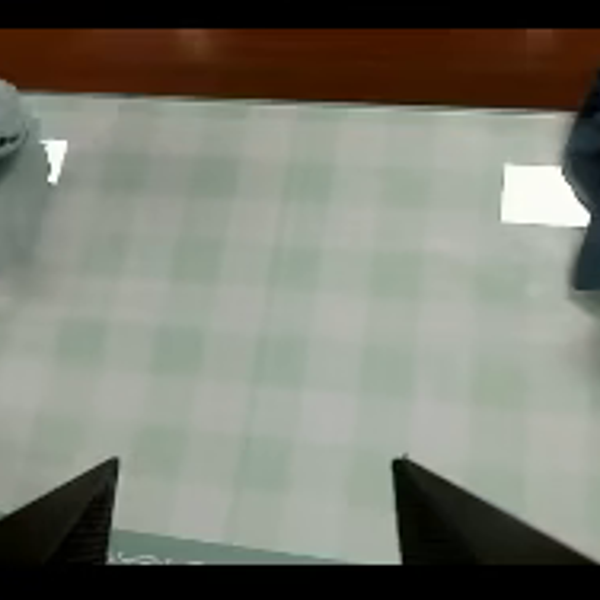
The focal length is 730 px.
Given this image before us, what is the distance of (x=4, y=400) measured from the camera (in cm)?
53.8

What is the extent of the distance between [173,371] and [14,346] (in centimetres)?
13.2

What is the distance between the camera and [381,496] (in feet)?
1.612

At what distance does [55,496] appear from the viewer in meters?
0.159

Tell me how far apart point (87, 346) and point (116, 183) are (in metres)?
0.144

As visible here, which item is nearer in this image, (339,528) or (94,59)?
(339,528)

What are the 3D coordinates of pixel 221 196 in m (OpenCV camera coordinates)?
(-0.063, -0.084, 0.594)

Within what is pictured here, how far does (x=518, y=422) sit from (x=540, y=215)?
16.3 cm

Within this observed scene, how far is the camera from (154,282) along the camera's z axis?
0.567 m

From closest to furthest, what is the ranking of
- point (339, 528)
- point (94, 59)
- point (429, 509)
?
point (429, 509) → point (339, 528) → point (94, 59)

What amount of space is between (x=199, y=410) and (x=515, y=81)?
0.374 m

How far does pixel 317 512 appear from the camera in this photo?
1.609 ft

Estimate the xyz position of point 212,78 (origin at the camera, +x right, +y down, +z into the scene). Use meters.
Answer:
(-0.078, -0.196, 0.653)

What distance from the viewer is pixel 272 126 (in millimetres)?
622

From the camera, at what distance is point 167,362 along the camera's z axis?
1.774 ft

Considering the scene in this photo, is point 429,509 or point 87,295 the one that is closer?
point 429,509

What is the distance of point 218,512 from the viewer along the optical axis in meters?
0.494

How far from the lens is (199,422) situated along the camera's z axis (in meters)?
0.520

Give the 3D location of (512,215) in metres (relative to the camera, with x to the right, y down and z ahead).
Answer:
(0.160, -0.064, 0.570)

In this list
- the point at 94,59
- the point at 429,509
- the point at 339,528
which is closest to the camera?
the point at 429,509

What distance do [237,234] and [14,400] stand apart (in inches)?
8.42

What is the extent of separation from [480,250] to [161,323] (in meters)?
0.246

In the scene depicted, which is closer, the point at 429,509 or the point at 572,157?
the point at 429,509
